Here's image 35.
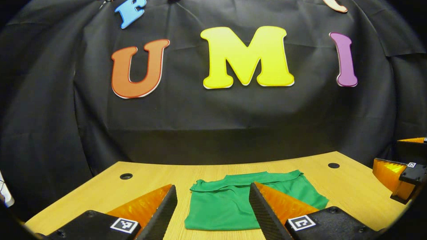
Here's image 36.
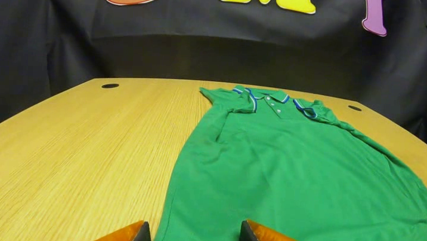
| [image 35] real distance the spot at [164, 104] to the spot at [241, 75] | 31.7 centimeters |
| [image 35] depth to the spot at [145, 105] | 54.2 centimeters |
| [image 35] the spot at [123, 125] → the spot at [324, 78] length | 93.3 centimeters |
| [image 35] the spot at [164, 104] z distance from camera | 53.7 centimeters |
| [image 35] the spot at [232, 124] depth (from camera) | 52.4 centimeters |
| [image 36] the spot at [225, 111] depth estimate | 36.7 centimeters |
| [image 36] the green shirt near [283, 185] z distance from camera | 19.2 centimeters |
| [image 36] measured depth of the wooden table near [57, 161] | 17.8 centimeters |
